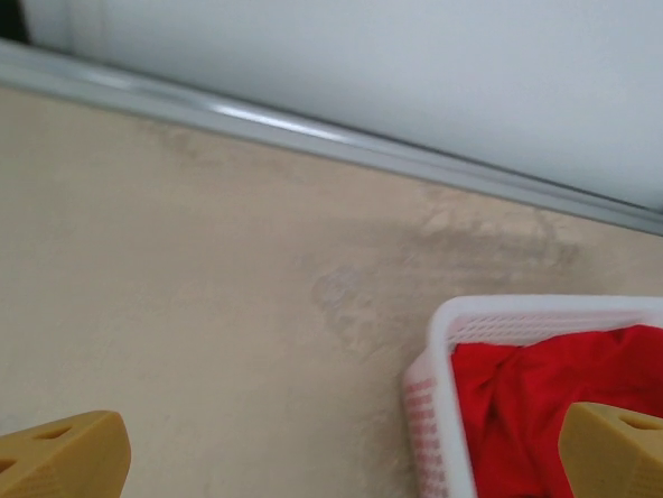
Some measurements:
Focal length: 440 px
Counting only the direction the gripper points, the basket at [521, 320] is ahead of the jaw tips by 231mm.
The lateral offset of the basket at [521, 320] from the gripper fingertips is 148mm to the right.
